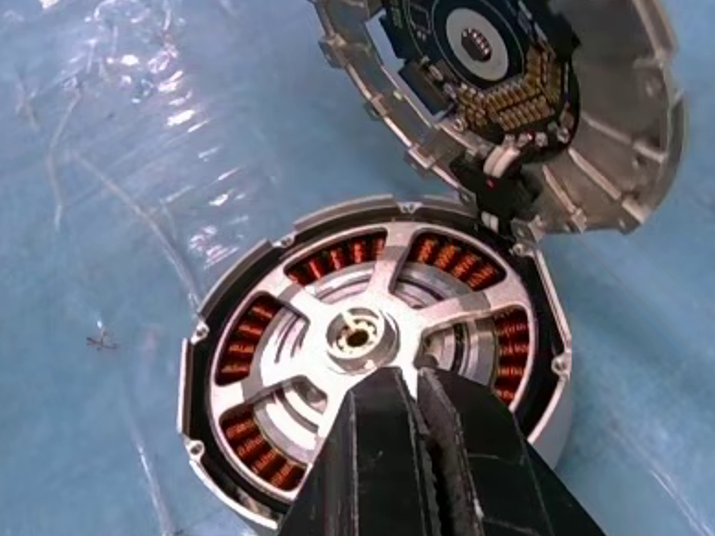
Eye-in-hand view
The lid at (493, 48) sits 14.5 centimeters from the camera.
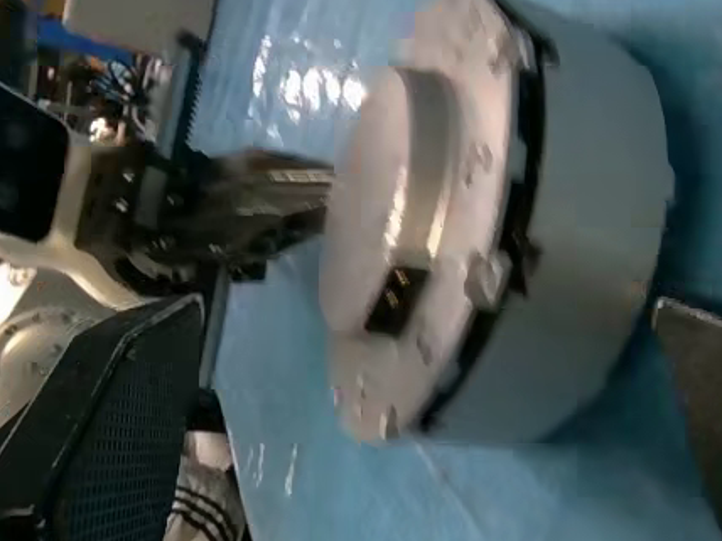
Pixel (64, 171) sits 20.5 centimeters from the camera.
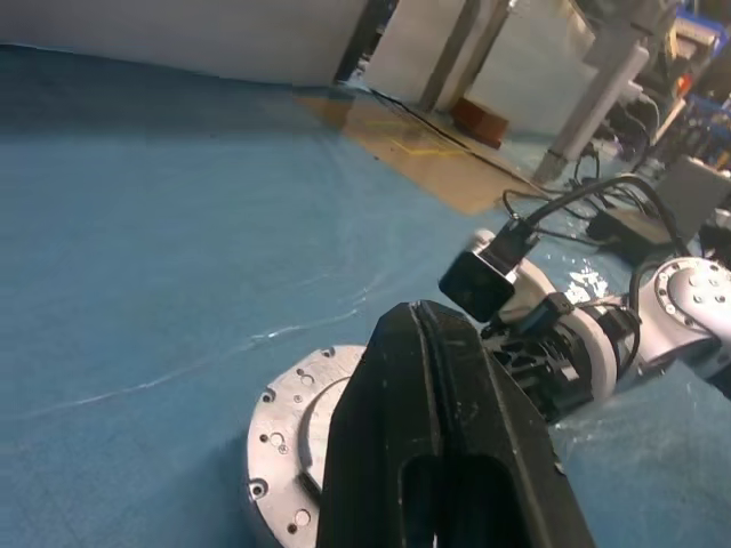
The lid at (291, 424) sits 19.3 centimeters from the camera.
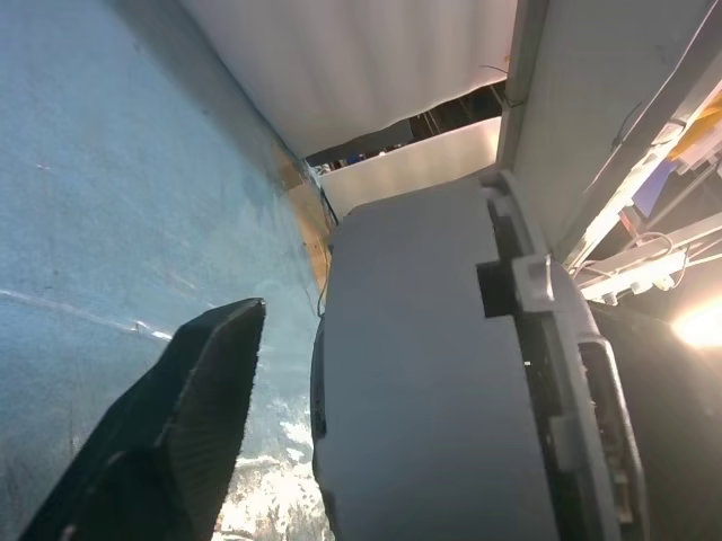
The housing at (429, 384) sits 6.8 centimeters from the camera.
